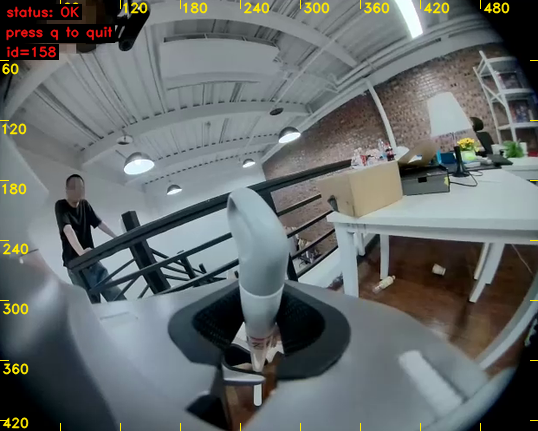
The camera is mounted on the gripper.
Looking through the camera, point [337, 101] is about 237 cm away.
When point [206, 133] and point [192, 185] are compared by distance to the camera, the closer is point [206, 133].
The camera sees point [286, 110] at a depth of 281 cm.
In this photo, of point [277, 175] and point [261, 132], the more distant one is point [277, 175].
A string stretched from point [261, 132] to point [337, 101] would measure 274 cm.
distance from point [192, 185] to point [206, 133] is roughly 281 cm
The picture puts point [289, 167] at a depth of 503 cm.
